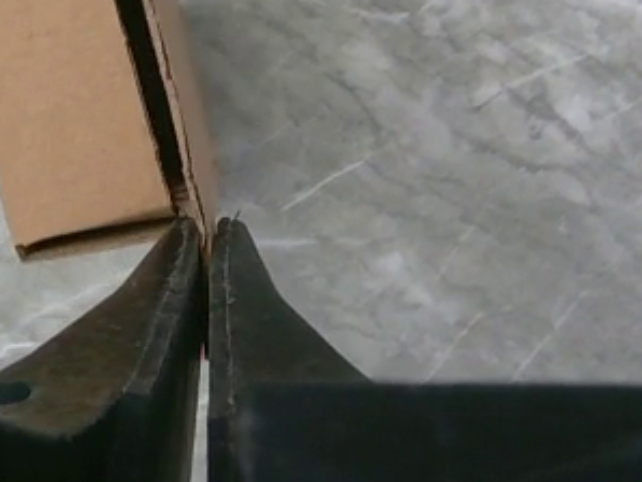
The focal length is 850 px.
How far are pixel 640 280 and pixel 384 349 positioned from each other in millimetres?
88

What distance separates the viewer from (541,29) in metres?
0.278

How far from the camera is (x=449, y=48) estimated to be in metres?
0.278

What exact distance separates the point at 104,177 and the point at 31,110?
0.018m

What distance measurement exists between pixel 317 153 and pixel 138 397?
211 mm

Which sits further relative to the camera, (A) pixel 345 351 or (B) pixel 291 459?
(A) pixel 345 351

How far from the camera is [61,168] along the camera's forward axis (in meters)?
0.146

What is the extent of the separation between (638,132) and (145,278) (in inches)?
8.62

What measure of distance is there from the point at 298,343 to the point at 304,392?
0.057m

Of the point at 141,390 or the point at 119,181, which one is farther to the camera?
the point at 119,181

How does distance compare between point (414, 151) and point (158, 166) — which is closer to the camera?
point (158, 166)

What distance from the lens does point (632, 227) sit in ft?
0.955

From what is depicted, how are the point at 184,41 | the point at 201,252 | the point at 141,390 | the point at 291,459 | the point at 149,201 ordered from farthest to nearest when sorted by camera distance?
1. the point at 184,41
2. the point at 149,201
3. the point at 201,252
4. the point at 141,390
5. the point at 291,459

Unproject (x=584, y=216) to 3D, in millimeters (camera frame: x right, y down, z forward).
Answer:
(86, -9, 290)

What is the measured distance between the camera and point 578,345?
298 mm

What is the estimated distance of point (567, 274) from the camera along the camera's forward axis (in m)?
0.293

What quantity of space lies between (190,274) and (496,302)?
0.194 metres

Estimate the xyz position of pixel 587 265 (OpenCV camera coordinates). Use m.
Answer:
(0.087, 0.007, 0.293)

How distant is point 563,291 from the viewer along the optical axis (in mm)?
294

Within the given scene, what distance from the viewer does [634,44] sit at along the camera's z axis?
0.280 metres

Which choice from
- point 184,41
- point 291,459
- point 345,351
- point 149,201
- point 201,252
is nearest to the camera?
point 291,459

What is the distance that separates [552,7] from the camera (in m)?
0.277

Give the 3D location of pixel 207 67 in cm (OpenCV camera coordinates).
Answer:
(-3.8, -5.7, 27.5)
